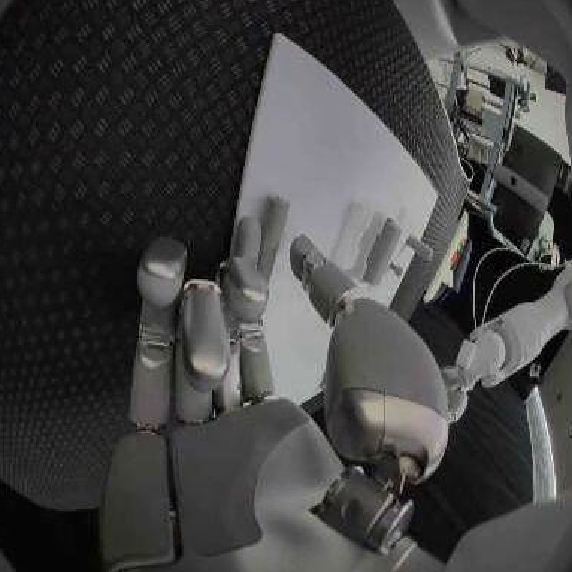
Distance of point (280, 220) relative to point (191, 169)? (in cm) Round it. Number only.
6
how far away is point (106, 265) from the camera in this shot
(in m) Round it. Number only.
0.09
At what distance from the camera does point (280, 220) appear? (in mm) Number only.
117
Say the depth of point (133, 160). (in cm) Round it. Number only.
7
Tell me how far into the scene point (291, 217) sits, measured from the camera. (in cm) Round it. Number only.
14
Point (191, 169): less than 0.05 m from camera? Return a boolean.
False
